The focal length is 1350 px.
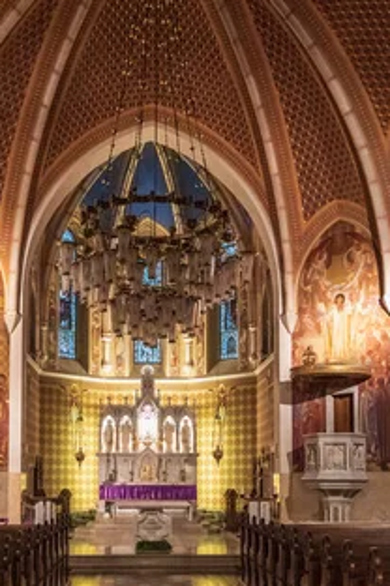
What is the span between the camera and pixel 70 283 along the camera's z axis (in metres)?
21.0

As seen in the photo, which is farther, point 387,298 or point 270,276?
point 270,276

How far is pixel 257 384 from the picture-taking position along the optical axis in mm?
32866

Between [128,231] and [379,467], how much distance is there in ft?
27.3

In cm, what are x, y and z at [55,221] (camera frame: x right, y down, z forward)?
(-330, -168, 3184)

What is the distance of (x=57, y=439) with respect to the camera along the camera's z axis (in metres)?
33.6

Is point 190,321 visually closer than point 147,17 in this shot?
Yes

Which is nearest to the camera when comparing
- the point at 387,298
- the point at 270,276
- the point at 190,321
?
the point at 190,321

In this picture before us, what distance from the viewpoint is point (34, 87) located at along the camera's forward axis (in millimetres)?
24852

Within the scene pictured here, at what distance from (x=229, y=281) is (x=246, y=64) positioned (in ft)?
23.1

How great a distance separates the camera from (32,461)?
2848 centimetres

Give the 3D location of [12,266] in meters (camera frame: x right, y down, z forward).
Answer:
(-3.51, -0.50, 25.90)

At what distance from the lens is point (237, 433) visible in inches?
1355

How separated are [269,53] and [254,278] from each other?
27.4ft

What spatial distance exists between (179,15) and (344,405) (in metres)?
7.92

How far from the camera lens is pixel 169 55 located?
84.1ft

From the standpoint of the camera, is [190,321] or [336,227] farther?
[336,227]

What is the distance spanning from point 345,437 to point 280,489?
249 centimetres

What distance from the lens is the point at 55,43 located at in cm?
2429

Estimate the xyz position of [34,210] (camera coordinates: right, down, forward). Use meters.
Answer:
(-3.14, -1.61, 26.36)

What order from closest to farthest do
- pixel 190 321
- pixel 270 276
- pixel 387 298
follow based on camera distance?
pixel 190 321
pixel 387 298
pixel 270 276

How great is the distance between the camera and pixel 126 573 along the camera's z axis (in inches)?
869

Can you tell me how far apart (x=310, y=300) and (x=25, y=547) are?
1360cm
